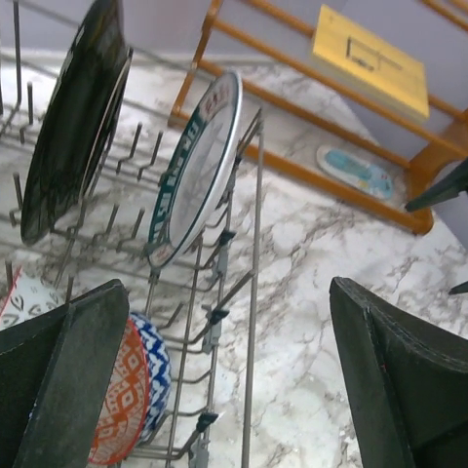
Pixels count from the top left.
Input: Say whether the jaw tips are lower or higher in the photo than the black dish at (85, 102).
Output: lower
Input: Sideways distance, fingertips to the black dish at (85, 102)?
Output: left 3.8 in
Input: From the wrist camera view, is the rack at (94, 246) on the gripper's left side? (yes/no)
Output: yes
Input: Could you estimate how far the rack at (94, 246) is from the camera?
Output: about 16.9 in
